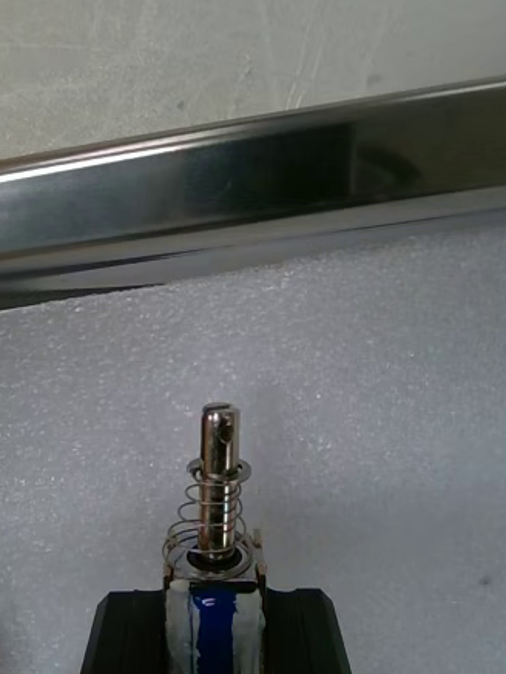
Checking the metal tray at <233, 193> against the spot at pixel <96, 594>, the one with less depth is the metal tray at <233, 193>.
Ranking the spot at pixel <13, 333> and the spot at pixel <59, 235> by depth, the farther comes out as the spot at pixel <13, 333>.
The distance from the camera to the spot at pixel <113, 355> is 0.108 m.
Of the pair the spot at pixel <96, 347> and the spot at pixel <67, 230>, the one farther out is the spot at pixel <96, 347>.
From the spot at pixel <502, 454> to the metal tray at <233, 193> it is 0.073 m.
